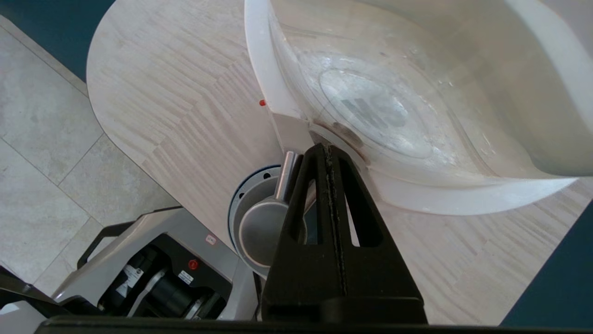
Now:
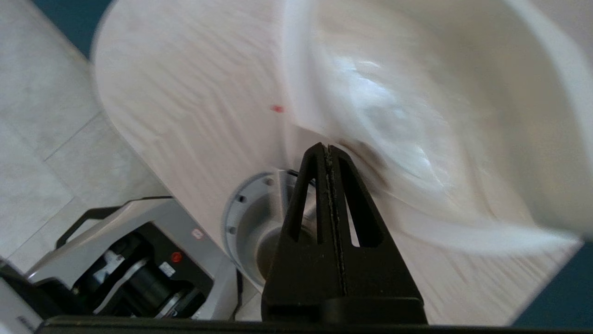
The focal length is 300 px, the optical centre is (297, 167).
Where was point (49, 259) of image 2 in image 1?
[73, 279]
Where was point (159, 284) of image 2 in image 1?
[180, 292]
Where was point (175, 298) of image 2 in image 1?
[197, 305]
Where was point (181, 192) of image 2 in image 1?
[185, 198]
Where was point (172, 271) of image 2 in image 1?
[190, 278]
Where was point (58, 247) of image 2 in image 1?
[80, 266]
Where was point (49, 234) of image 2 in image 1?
[70, 255]
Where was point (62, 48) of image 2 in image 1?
[61, 74]
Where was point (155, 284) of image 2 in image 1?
[176, 293]
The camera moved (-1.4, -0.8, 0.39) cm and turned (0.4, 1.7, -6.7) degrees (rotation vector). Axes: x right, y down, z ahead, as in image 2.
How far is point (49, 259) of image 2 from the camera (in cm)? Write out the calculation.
In image 1: (73, 279)
Lens distortion: small
Corrected for the turn = (73, 279) rotated by (-0.4, -1.7, 6.7) degrees = (46, 256)
Parallax in x = 46 − 49 = -3 px, too small to triangulate
Estimated depth ≈ 86.5 cm
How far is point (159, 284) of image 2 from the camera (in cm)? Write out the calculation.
In image 1: (180, 292)
Lens distortion: small
Corrected for the turn = (180, 292) rotated by (-0.4, -1.7, 6.7) degrees = (155, 281)
Parallax in x = 155 − 159 = -4 px, too small to triangulate
Estimated depth ≈ 87.8 cm
